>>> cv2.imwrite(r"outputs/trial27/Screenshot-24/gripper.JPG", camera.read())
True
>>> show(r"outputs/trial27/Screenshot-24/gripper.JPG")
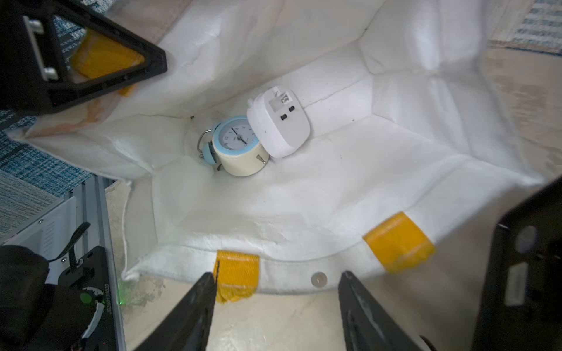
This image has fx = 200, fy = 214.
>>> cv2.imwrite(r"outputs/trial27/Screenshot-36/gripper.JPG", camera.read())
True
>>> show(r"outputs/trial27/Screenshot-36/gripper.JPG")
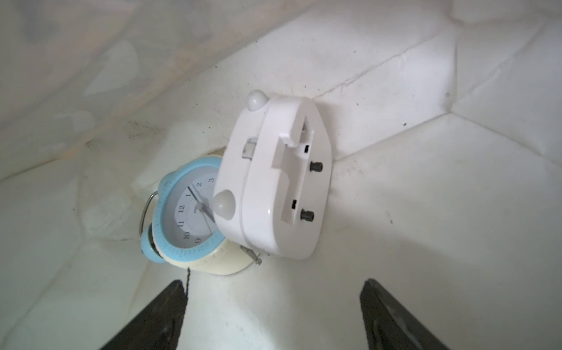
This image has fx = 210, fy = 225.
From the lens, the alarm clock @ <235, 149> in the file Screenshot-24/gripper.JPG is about 291 mm away.
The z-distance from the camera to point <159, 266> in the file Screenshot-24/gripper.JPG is 150 mm.
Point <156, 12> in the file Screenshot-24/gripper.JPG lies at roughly 145 mm from the camera.
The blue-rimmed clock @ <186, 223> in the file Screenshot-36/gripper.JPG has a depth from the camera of 148 mm.
